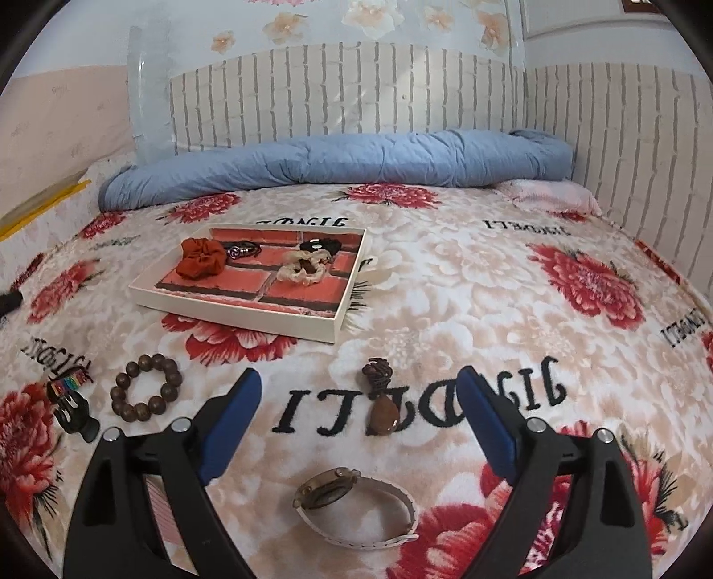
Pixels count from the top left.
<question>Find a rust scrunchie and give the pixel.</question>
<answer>(200, 257)</answer>
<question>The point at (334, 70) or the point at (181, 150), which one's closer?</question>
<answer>the point at (334, 70)</answer>
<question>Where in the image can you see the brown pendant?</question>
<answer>(383, 401)</answer>
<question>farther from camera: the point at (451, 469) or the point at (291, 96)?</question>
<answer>the point at (291, 96)</answer>
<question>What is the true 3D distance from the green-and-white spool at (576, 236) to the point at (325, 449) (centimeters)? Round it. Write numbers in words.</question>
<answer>can't see any green-and-white spool</answer>
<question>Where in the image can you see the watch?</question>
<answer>(356, 508)</answer>
